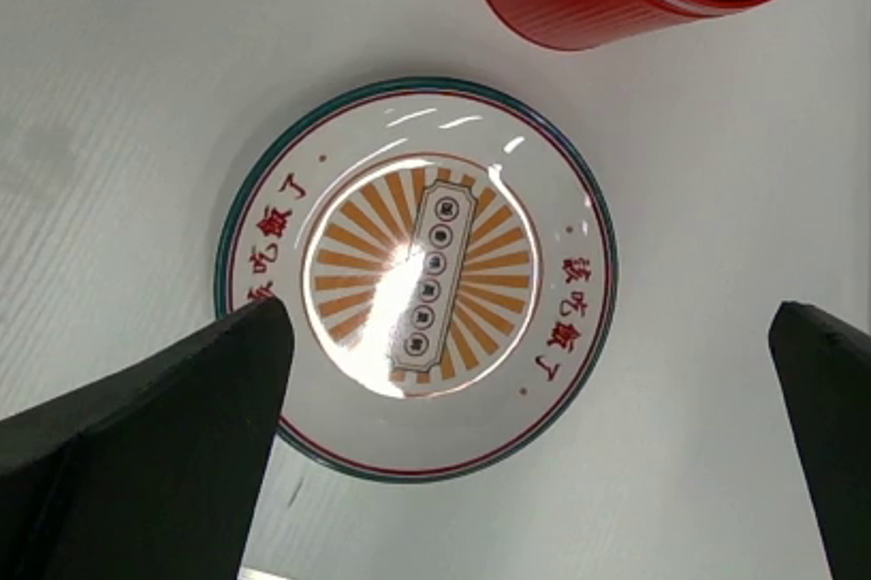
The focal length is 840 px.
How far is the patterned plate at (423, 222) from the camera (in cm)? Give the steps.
True span ≈ 19.9 cm
Edge pixels: (331, 101), (512, 449)
Span in the image = √((512 − 331)² + (449 − 101)²) = 392 px
Depth = focal length × true span / span in the image = 840 × 19.9 / 392 = 42.6 cm
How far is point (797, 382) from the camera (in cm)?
13.6
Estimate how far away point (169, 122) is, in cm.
37.9
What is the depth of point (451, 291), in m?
0.429
